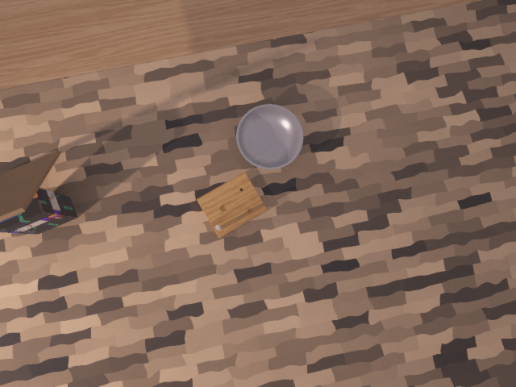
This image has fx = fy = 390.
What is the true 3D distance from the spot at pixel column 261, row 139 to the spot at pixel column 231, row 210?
Around 0.132m

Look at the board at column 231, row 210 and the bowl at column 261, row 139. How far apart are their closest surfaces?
Around 0.021m

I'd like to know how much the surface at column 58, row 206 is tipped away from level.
Around 90 deg

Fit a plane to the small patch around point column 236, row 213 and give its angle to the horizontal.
Around 0 deg

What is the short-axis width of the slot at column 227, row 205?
Around 0.010m

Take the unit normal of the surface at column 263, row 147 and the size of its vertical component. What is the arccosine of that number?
Around 0 deg

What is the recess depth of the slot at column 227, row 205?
Around 0.004m

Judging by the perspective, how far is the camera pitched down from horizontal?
Around 82 deg

